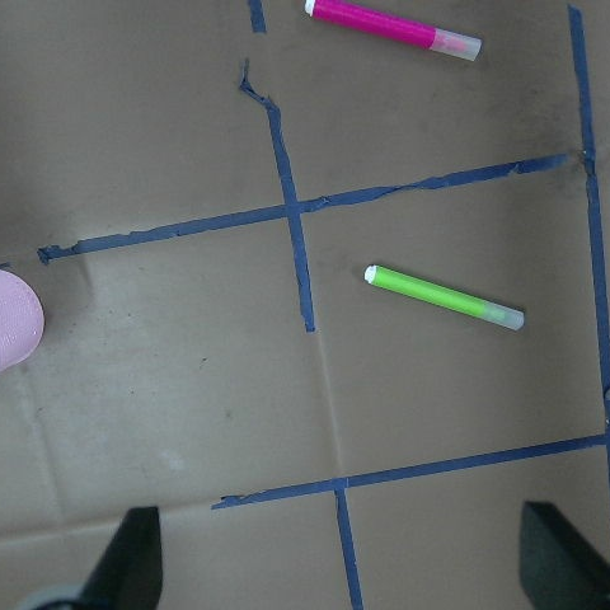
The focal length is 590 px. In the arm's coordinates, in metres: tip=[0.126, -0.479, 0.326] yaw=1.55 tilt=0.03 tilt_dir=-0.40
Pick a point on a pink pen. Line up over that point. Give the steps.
Pink pen: pixel (441, 37)
Going straight down, the gripper lands at: (313, 329)
Error right in the image ≈ 0.097 m
Error up in the image ≈ 0.222 m
Image right, in the arm's axes = (cos(yaw), sin(yaw)) = (cos(1.55), sin(1.55)) = (0.021, 1.000)
Image up, in the arm's axes = (-sin(yaw), cos(yaw)) = (-1.000, 0.021)
Move = error right · image right + error up · image up = 0.097 · (0.021, 1.000) + 0.222 · (-1.000, 0.021) = (-0.220, 0.102) m
Goal = tip + move = (0.126, -0.479) + (-0.220, 0.102) = (-0.094, -0.377) m
Length of the move = √((-0.220)² + 0.102²) = 0.242 m
Lined up before the move (within 0.02 m)? 0.242 ≥ 0.02, so no
